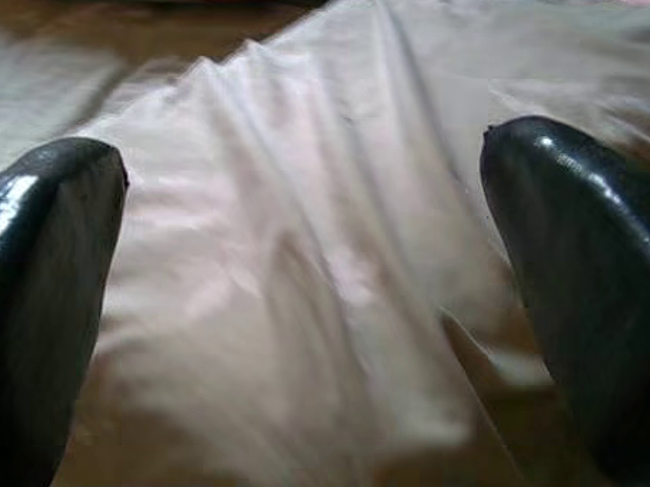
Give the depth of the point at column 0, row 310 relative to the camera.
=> Somewhere near 57 millimeters.
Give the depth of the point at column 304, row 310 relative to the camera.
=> Somewhere near 258 millimeters.
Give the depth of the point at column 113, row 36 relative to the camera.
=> Somewhere near 717 millimeters.
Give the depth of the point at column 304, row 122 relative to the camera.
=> Somewhere near 393 millimeters.
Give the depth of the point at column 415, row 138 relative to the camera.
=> Somewhere near 366 millimeters.
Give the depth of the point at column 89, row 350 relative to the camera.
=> Somewhere near 81 millimeters.
